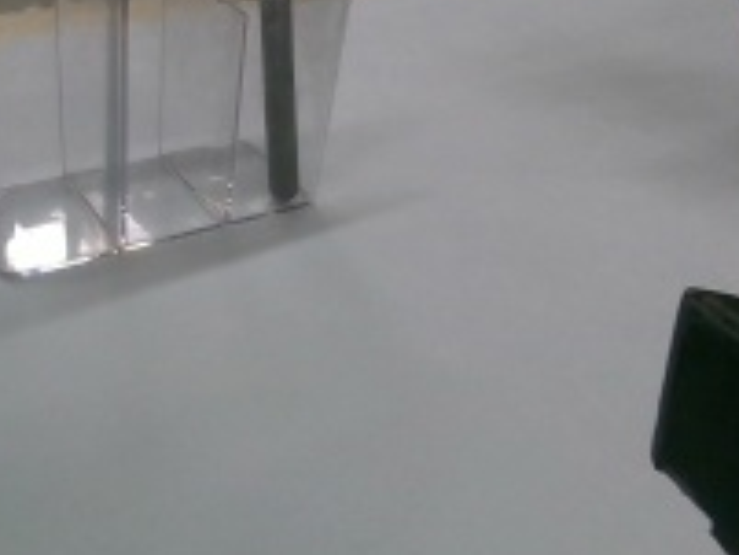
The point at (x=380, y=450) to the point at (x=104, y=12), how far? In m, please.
approx 0.143m
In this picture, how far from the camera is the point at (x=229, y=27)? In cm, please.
Its depth is about 24.1cm.
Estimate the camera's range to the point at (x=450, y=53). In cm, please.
I'd say 46.9cm.
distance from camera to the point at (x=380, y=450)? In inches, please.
Looks like 8.7in.
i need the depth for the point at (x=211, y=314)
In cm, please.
25.3cm.
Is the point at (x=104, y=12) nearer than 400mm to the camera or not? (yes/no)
Yes
